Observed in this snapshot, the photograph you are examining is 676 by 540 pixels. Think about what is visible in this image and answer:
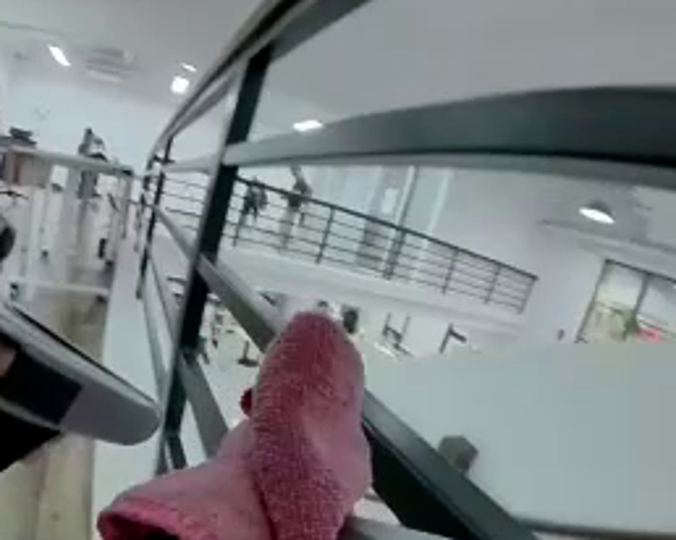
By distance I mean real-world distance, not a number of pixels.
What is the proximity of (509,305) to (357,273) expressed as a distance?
11.978ft

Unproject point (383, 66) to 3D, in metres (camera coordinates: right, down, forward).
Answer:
(0.573, -2.451, 4.615)

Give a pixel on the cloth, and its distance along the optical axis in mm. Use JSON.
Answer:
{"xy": [279, 512], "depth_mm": 80}

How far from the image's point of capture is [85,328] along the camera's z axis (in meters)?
1.433

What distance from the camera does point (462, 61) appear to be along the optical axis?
4.202 meters

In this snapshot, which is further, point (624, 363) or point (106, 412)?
point (624, 363)

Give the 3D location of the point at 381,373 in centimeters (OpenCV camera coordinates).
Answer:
(26.4, 61.2, 229.5)

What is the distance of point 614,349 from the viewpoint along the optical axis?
4.123 ft

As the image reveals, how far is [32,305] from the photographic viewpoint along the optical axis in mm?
1493

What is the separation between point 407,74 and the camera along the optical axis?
4.645m

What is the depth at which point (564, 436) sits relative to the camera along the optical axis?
4.282ft

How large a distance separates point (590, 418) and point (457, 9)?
12.500ft

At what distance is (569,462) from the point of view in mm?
1249

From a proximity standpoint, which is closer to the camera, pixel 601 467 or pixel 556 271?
pixel 601 467

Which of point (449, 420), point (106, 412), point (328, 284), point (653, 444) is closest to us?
point (106, 412)

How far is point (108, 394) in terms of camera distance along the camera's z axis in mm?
167

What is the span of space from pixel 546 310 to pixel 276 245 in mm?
5207

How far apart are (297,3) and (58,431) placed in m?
0.584
